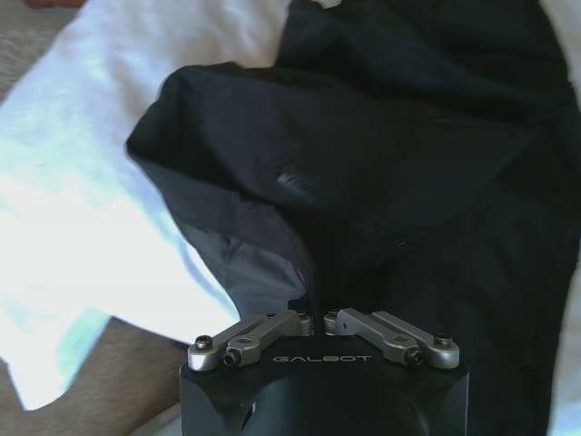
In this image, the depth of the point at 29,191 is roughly 260 millimetres.
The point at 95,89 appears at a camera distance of 266 millimetres.
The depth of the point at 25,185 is 259 millimetres.
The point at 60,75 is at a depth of 263 millimetres.
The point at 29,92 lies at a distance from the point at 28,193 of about 74 millimetres.
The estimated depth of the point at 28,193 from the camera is 260 millimetres.
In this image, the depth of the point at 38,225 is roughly 269 millimetres.
